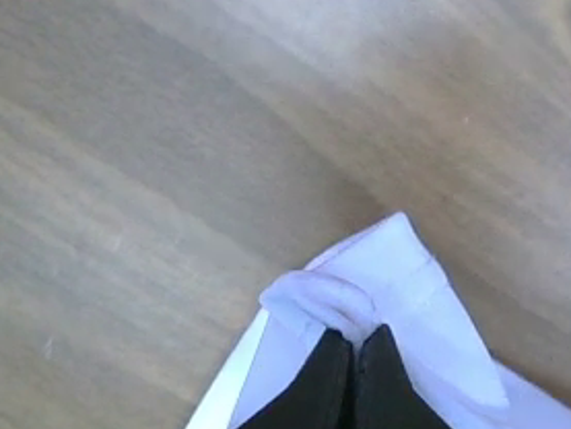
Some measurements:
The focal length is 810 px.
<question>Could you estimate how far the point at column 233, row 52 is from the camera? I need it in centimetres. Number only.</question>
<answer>19.2</answer>
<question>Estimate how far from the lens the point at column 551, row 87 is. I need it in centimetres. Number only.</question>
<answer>18.4</answer>
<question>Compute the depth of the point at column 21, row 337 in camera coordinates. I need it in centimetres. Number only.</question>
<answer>20.9</answer>
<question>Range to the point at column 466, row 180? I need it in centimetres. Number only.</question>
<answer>18.9</answer>
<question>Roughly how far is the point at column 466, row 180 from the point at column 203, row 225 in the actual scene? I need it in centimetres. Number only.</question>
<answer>6.4</answer>
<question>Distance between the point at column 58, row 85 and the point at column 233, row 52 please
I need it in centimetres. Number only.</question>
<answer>4.2</answer>
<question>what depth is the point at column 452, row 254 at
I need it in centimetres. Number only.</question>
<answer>19.2</answer>
